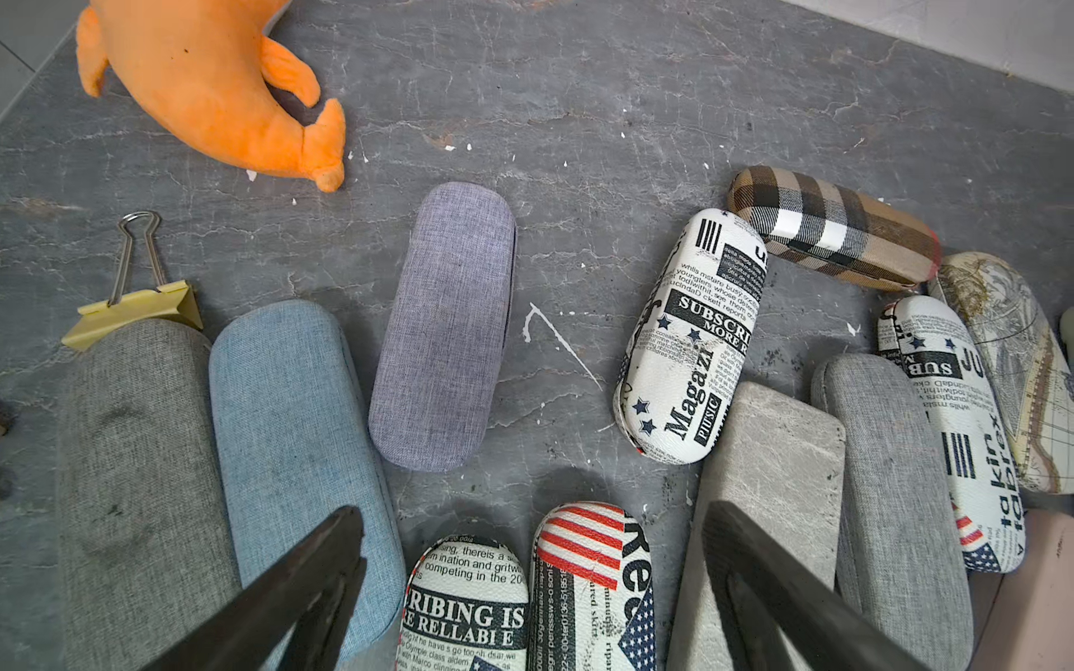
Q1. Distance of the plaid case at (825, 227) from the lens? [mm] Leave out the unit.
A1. 258

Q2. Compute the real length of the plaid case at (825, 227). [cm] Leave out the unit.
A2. 15.6

